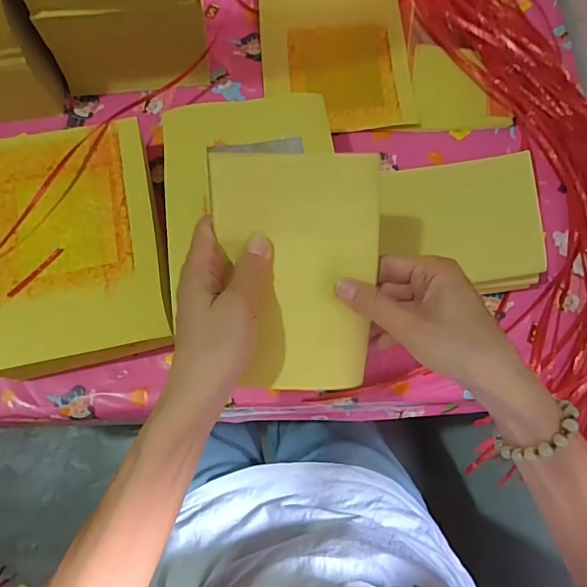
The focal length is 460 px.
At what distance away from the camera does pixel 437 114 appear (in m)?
0.533

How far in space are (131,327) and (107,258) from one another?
0.228 feet

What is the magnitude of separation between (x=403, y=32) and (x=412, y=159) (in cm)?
17.5

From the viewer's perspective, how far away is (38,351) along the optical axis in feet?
1.291

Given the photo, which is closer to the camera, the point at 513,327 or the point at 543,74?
the point at 513,327

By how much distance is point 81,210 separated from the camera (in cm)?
43.8

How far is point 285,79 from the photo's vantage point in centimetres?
54.1

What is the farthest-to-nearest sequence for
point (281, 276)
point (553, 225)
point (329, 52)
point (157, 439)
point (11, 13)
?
point (329, 52)
point (553, 225)
point (11, 13)
point (281, 276)
point (157, 439)

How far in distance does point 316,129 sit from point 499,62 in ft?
0.854

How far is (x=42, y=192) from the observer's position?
0.423 meters

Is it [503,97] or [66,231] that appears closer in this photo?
[66,231]

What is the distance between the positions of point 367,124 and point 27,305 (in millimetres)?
397

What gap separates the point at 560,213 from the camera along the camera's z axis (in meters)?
0.490

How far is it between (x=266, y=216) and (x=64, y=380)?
26.5 centimetres

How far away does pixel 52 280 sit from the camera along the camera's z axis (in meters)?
0.413

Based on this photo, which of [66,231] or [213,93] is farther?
[213,93]

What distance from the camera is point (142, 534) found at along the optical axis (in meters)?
0.276

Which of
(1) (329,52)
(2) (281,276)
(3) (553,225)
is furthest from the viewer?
(1) (329,52)

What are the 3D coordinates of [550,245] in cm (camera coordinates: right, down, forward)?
(27.2, -5.1, 48.4)

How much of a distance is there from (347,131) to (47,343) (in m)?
0.380

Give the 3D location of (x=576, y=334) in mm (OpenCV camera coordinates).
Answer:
(278, 40, 449)

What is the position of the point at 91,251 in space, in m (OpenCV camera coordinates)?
(-0.187, -0.039, 0.423)

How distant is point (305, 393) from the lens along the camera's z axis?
43.7cm
